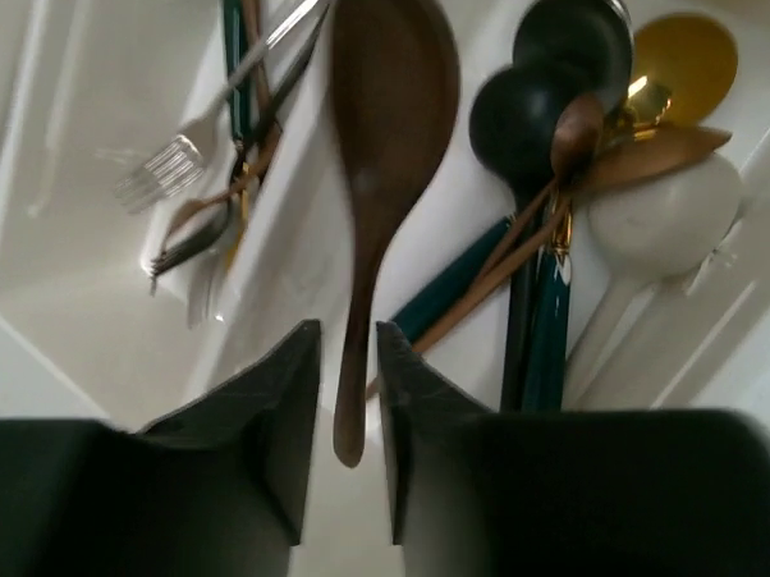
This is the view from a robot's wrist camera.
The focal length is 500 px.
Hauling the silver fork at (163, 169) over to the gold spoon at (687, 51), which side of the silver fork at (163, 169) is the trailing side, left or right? left
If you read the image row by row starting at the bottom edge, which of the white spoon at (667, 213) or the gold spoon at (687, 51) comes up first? the white spoon
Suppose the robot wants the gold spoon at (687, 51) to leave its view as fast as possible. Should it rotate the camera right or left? left
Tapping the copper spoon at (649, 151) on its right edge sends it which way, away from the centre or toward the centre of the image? toward the centre
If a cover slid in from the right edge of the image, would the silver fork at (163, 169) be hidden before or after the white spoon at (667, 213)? after
